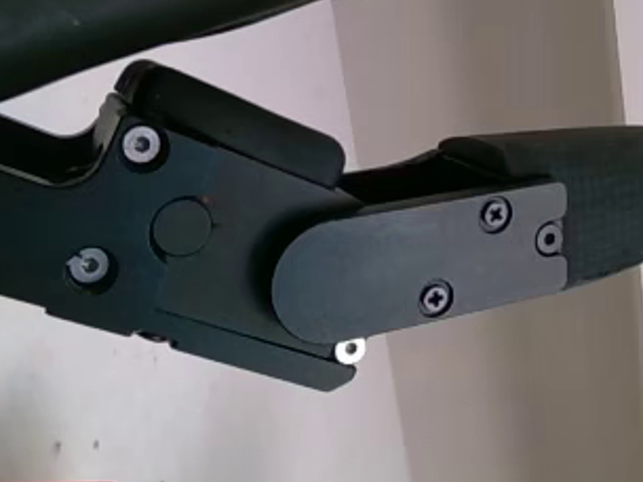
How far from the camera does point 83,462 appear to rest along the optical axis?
260 millimetres

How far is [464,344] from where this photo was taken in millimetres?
594

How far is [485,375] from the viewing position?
0.599 metres

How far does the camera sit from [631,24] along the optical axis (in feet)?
1.552

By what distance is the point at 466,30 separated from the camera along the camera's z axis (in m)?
0.510

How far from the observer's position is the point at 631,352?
56.5cm

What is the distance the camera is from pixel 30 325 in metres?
0.244
